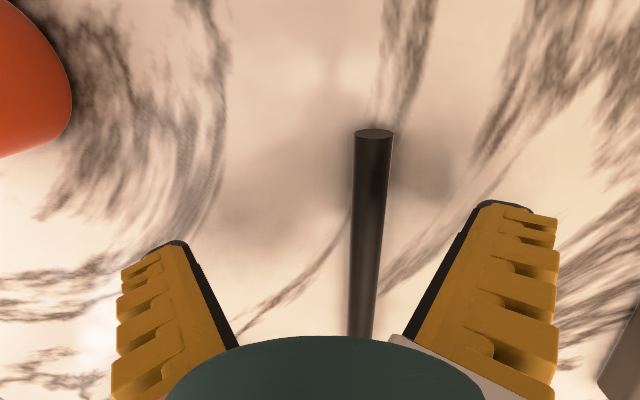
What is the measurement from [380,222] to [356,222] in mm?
11

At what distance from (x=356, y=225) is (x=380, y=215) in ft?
0.038

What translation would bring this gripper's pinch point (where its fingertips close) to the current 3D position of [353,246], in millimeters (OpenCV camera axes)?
(12, 0, 14)

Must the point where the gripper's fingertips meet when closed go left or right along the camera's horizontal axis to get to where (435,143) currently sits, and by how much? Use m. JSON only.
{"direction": "right", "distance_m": 0.046}

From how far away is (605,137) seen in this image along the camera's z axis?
115mm

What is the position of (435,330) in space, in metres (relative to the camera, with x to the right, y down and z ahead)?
(0.025, 0.028, 0.059)

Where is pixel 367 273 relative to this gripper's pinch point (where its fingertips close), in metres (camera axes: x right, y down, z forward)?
(0.020, 0.014, 0.018)

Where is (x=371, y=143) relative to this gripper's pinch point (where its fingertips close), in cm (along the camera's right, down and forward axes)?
(1.6, -4.3, -1.3)

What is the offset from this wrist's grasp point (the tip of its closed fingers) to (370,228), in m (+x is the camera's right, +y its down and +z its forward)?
(0.019, -0.009, 0.005)

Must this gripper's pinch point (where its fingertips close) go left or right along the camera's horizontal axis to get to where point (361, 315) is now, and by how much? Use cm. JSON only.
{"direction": "right", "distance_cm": 1.9}

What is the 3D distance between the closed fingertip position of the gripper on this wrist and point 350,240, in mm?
20

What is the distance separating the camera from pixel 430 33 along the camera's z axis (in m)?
0.099

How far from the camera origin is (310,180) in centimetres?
12.8

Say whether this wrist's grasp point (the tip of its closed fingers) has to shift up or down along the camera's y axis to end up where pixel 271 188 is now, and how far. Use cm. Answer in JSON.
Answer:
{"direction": "up", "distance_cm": 2.7}

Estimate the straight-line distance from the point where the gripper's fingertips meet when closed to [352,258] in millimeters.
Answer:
23

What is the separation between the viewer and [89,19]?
0.100m

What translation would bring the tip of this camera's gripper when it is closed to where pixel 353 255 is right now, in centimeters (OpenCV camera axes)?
(1.3, 0.5, 1.6)

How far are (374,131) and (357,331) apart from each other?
0.111 meters

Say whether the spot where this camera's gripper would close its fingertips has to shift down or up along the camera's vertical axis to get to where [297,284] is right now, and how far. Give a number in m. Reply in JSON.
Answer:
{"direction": "down", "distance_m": 0.028}

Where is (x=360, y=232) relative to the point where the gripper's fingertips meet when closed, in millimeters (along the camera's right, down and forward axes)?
(15, -7, 7)
